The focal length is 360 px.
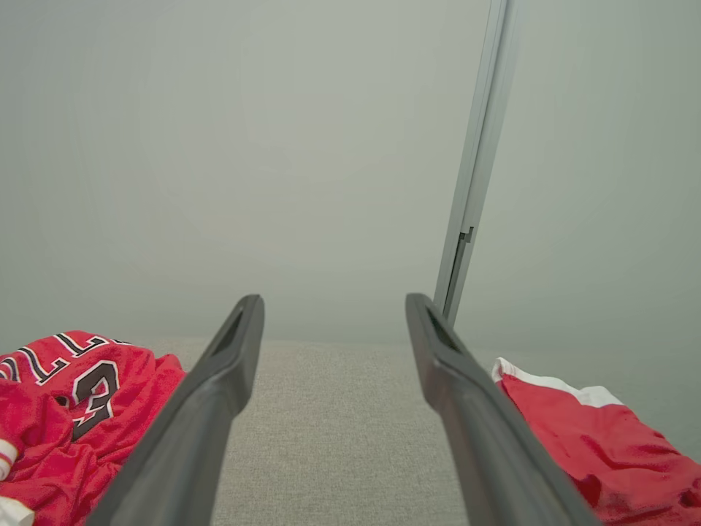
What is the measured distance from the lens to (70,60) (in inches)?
21.59

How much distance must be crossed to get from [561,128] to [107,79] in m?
0.840

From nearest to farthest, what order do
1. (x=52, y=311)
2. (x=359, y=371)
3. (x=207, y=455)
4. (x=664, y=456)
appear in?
(x=207, y=455)
(x=664, y=456)
(x=359, y=371)
(x=52, y=311)

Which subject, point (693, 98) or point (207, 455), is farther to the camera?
point (693, 98)

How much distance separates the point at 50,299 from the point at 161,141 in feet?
1.232

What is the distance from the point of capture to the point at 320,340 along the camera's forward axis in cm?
76.7

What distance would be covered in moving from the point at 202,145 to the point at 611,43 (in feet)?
2.630

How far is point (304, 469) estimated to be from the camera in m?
0.275

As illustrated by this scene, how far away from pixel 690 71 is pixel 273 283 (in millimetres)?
957

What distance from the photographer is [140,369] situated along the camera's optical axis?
303 mm

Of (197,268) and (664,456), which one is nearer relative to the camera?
(664,456)

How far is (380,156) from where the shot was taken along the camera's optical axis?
682mm

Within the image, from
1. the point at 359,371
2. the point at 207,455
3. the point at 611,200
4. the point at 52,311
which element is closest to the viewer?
the point at 207,455

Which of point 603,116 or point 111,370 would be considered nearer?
point 111,370

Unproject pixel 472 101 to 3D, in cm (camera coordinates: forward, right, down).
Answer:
(67.9, 23.3, -30.7)

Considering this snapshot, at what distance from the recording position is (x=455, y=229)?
75.3 centimetres

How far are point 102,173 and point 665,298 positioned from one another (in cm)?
124.6

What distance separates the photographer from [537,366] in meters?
0.491

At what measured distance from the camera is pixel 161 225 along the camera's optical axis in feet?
2.141

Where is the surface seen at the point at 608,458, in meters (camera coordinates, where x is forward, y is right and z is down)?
(0.269, 0.195, 0.147)

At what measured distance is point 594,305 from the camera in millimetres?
846

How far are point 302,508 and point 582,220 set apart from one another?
0.801 meters

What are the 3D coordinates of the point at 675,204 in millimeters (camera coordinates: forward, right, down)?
(791, 728, -130)
